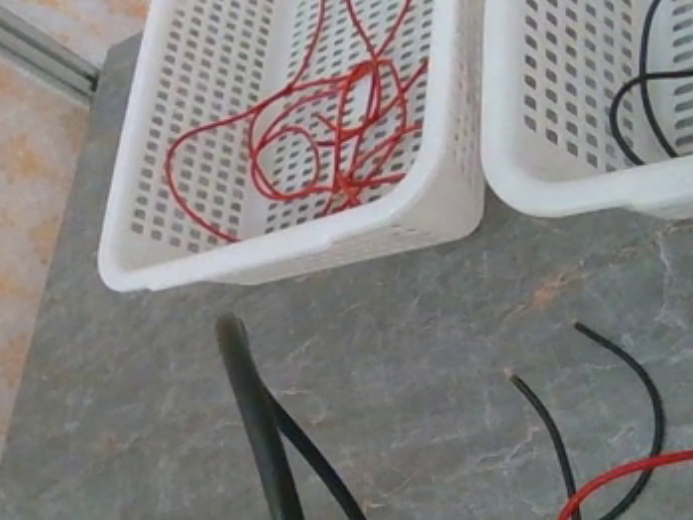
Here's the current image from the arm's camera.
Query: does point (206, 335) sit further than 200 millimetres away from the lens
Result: Yes.
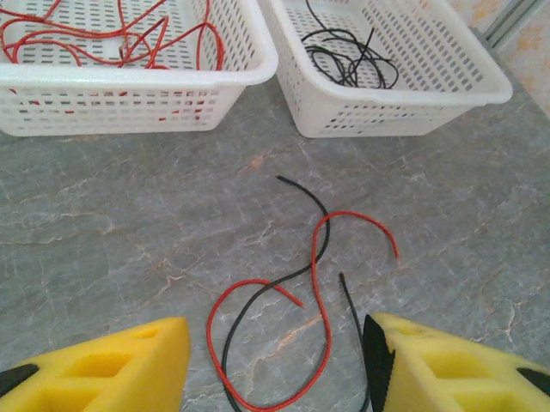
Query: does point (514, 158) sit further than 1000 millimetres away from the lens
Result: No.
